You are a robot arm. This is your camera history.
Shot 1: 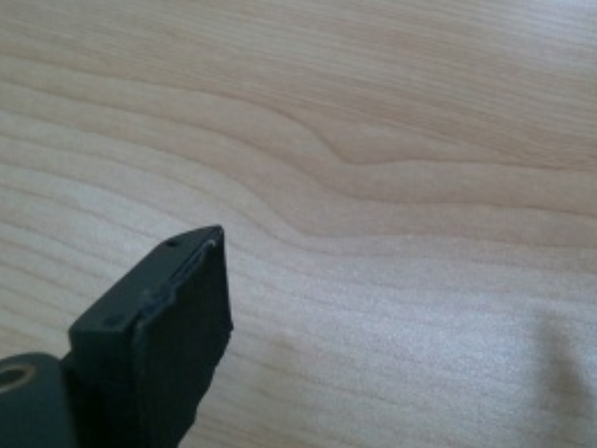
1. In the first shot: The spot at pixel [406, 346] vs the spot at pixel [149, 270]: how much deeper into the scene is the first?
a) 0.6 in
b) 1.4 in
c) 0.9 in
b) 1.4 in
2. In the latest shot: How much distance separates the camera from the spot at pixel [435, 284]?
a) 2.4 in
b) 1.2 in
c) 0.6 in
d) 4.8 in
d) 4.8 in
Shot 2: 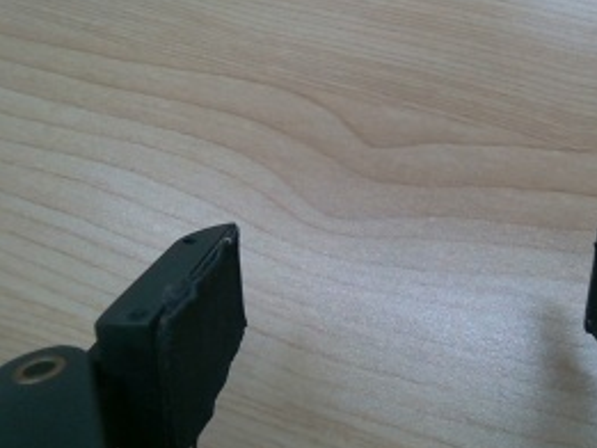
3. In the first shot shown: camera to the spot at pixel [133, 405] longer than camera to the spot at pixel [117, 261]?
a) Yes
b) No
b) No
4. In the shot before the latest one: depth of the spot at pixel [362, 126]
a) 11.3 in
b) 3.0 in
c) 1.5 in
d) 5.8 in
d) 5.8 in
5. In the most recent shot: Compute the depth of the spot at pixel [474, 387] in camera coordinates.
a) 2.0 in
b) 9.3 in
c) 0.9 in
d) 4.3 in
d) 4.3 in
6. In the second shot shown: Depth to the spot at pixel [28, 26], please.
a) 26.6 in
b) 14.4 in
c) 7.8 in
c) 7.8 in
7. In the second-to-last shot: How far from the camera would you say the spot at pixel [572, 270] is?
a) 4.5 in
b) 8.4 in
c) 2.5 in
a) 4.5 in
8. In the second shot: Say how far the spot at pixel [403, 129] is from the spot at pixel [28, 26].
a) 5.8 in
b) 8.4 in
a) 5.8 in
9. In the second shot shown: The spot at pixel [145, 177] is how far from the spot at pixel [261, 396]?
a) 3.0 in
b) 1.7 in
a) 3.0 in
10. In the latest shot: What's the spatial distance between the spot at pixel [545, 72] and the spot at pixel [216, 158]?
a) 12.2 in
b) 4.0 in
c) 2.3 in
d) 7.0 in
b) 4.0 in
